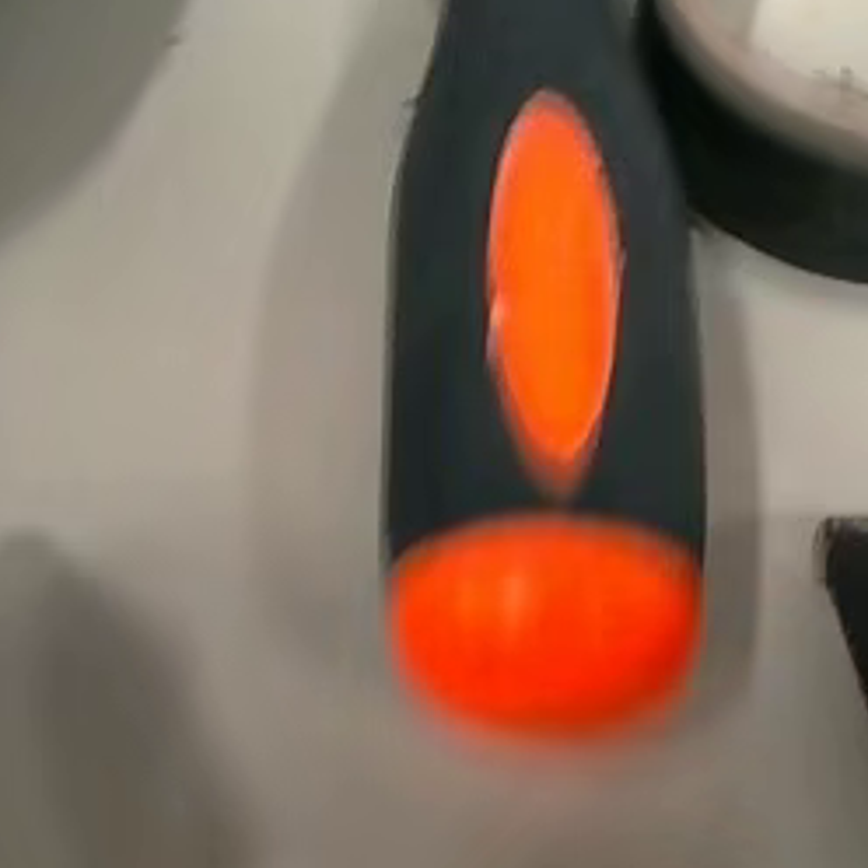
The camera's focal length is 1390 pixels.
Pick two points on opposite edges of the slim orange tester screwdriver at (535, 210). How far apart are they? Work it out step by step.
Real size: about 2.2 cm
Opposite edges: (397, 210), (684, 210)
Size in the image = 684 - 397 = 287 px
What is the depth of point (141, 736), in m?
0.106
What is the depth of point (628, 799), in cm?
10.2
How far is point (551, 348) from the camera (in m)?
0.098
